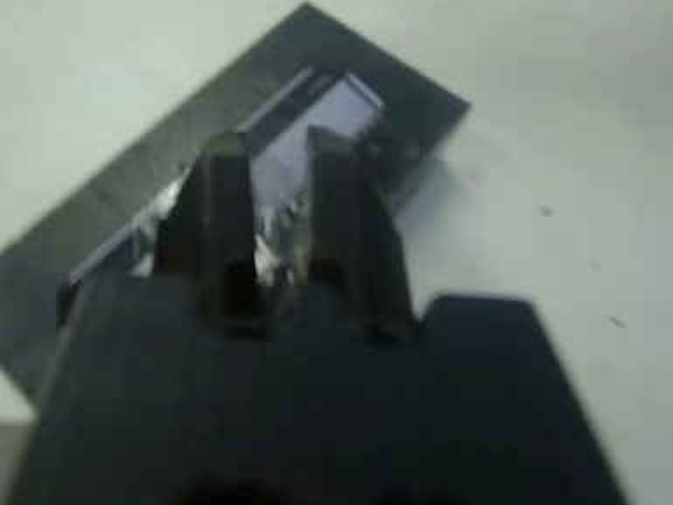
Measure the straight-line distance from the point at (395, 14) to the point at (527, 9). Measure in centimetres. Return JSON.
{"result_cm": 4.4}
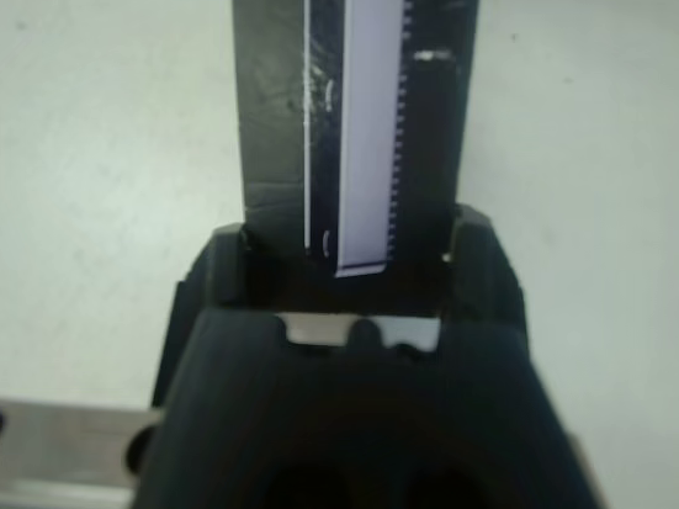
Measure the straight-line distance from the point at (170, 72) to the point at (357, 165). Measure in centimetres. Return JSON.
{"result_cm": 11.0}
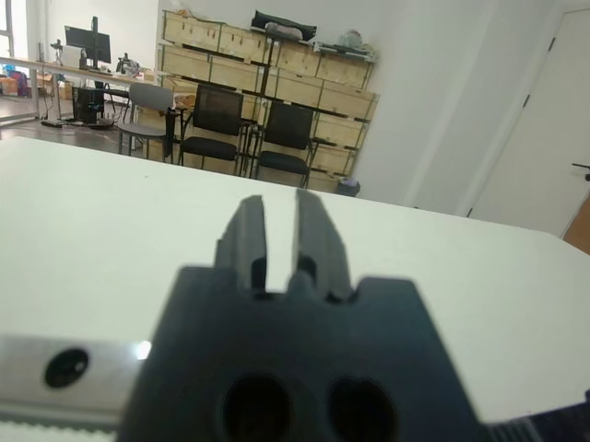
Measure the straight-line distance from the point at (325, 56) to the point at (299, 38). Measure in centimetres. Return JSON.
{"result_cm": 32.7}
